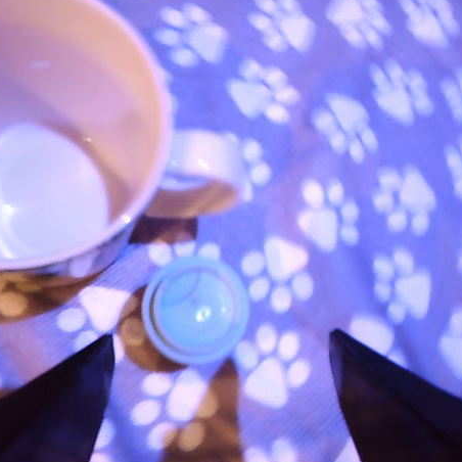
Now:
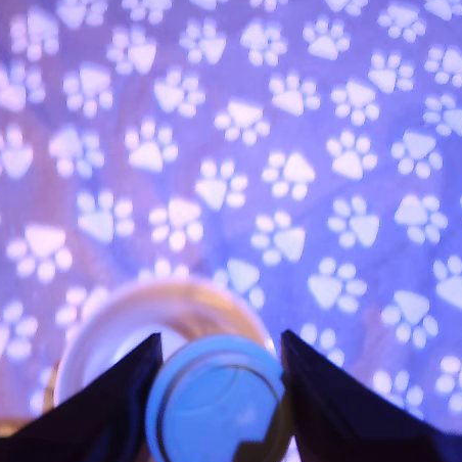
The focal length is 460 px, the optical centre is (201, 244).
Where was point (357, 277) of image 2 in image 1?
[287, 84]
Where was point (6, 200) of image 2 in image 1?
out of view
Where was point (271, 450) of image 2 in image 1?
moved
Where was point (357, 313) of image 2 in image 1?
[286, 122]
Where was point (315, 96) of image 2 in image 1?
out of view
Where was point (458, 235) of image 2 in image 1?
[401, 44]
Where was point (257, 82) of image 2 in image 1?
out of view
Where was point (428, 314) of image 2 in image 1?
[367, 125]
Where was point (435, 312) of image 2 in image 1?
[375, 124]
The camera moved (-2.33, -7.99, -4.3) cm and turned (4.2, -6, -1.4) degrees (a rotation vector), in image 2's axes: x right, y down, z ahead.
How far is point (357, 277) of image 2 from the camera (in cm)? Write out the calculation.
Match in image 1: (287, 84)
Lens distortion: small
Corrected for the turn = (287, 84) rotated by (-4.2, 6, 1.4) degrees = (339, 120)
Disparity in y = 120 − 277 = -157 px
Pixels from centre = 120 − 244 = -124 px
Depth = (focal length × move down − pixels from centre × move ahead) / disparity = (460 × (-7.99) − (-124) × (-4.3)) / (-157) = (-3675.4 − 533.2) / (-157) = -4208.6 / (-157) = 26.8 cm
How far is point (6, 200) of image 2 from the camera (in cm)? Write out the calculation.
Match in image 1: out of view, so can't triangulate
Depth by eye ≈ 26.2 cm
